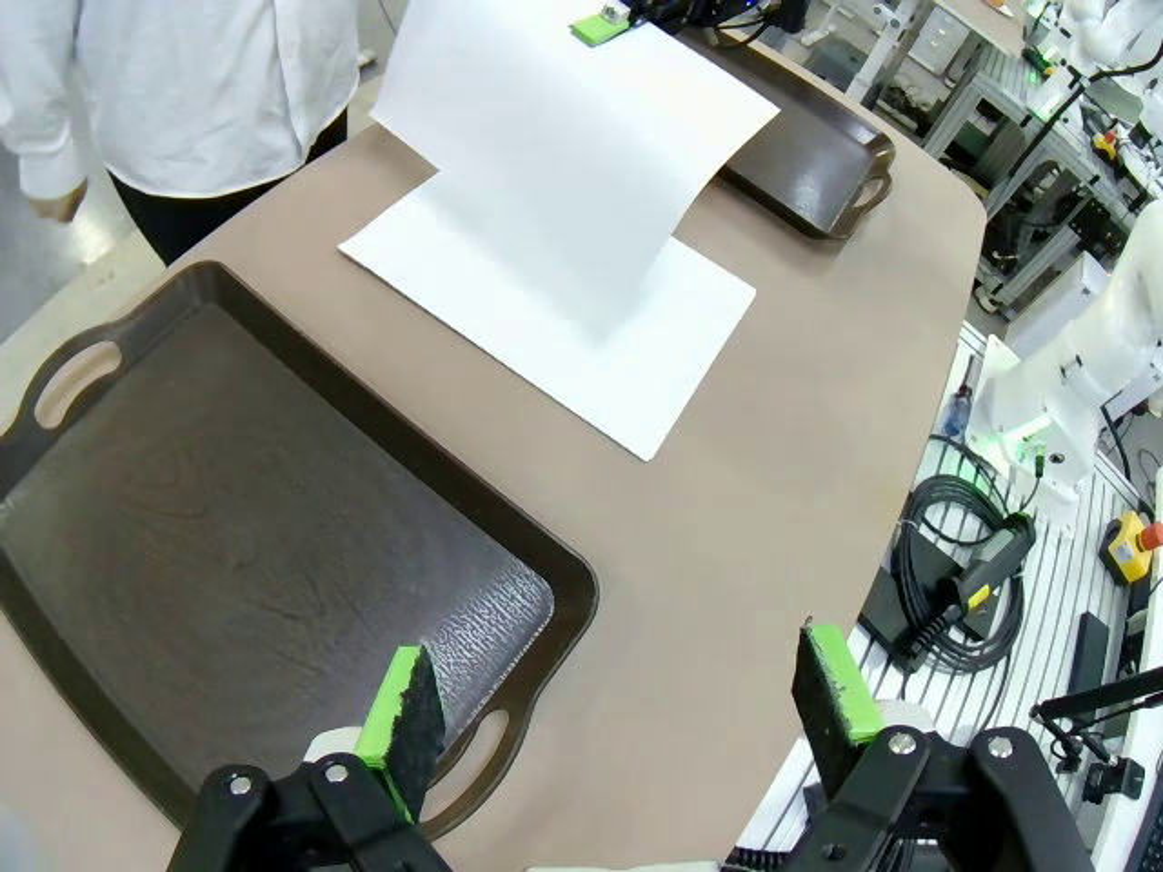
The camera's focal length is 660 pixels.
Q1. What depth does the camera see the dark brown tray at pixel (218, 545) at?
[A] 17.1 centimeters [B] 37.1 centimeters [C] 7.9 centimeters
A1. B

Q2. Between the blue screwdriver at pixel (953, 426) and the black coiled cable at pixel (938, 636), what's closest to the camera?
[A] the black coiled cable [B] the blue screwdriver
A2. A

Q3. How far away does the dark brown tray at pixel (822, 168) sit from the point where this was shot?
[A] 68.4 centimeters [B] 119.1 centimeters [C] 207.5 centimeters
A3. A

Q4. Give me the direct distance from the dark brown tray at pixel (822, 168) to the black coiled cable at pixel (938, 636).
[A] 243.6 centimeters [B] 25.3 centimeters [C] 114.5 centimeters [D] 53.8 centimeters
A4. D

